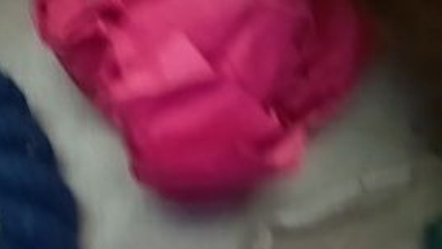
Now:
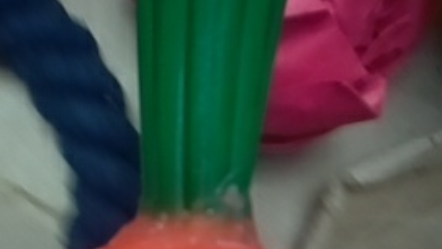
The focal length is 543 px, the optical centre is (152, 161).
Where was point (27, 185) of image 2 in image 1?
out of view
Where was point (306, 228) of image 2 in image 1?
out of view
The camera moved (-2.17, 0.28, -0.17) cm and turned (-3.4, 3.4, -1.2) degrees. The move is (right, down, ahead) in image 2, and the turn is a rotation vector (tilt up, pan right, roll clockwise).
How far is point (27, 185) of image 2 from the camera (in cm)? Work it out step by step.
Same point in image 1: out of view, so can't triangulate
Depth by eye ~ 11.9 cm
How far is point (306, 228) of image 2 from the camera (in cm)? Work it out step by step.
Same point in image 1: out of view, so can't triangulate
Depth by eye ~ 12.2 cm
